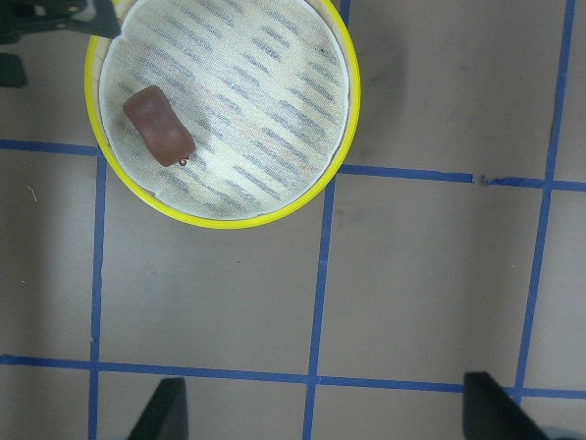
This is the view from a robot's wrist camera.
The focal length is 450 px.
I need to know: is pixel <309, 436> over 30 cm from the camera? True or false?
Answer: True.
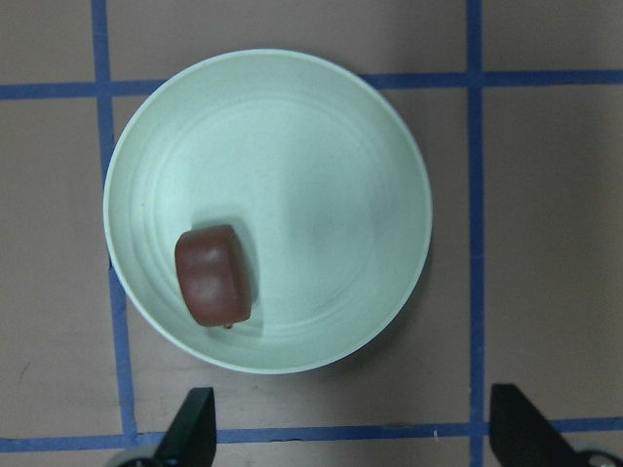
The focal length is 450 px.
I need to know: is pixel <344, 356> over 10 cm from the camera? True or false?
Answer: True.
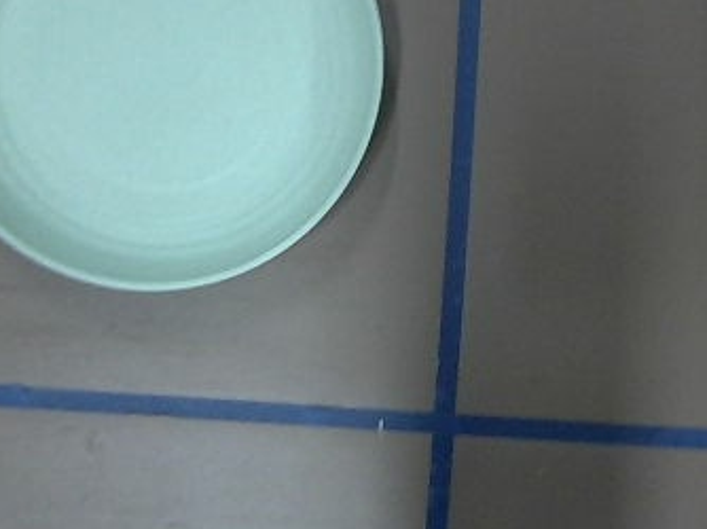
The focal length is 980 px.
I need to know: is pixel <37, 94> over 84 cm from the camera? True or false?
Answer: False.
